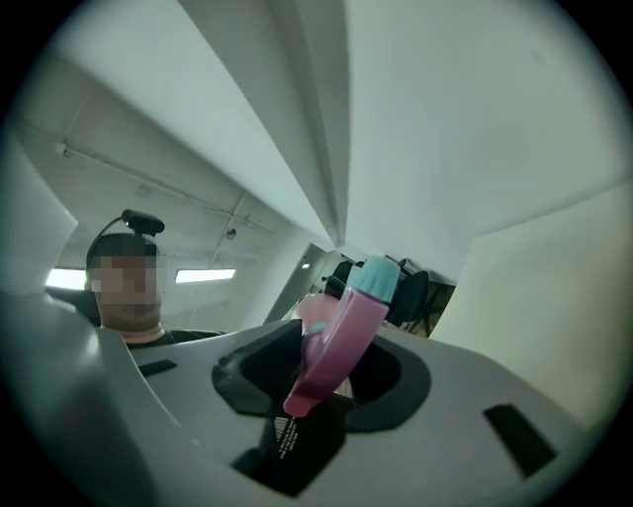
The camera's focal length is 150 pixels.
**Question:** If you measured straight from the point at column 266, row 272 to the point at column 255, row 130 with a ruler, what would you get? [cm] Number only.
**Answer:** 358.9

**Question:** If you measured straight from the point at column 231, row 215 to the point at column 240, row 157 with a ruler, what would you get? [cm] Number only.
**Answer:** 189.6

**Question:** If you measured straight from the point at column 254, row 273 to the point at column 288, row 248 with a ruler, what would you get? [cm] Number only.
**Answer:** 112.9

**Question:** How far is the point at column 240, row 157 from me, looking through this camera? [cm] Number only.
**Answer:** 62.5

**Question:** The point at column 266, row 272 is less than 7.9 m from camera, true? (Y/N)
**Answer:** Y.

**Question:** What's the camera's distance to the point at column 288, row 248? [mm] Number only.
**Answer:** 3552

